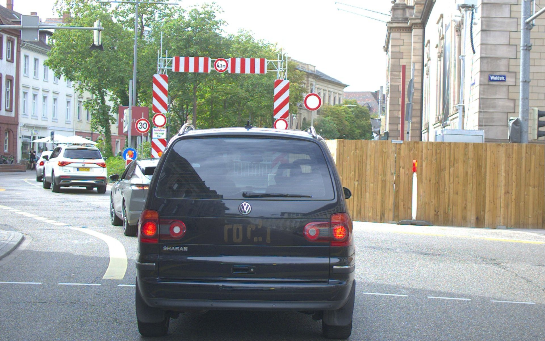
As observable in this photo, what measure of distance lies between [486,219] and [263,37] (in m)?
54.6

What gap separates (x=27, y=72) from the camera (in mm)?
78057

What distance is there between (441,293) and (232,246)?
16.4ft

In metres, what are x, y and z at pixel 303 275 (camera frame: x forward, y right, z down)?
(7.03, 0.24, 0.78)

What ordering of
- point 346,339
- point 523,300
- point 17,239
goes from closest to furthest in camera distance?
point 346,339, point 523,300, point 17,239

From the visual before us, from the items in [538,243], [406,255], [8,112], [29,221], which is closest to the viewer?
[406,255]

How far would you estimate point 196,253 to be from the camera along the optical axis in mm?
7041

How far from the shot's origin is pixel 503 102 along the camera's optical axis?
1103 inches

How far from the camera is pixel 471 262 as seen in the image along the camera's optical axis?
1506 cm

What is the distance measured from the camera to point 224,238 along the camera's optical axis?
7025 millimetres

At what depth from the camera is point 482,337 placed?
27.9ft

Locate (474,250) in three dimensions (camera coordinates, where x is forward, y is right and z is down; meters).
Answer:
(16.78, 3.52, 1.43)

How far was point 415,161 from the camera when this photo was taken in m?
23.4

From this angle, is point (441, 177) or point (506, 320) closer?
point (506, 320)

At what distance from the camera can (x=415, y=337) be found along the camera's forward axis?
27.2 feet

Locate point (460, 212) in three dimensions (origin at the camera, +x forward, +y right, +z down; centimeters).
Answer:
(2307, 451, 108)

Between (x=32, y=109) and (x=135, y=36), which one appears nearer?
(x=135, y=36)

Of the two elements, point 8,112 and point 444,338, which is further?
point 8,112

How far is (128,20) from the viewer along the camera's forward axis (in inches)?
2338

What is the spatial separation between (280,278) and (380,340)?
156 cm

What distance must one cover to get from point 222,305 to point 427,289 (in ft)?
17.3

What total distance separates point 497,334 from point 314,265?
2.50 meters

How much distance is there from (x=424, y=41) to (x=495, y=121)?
29156 millimetres
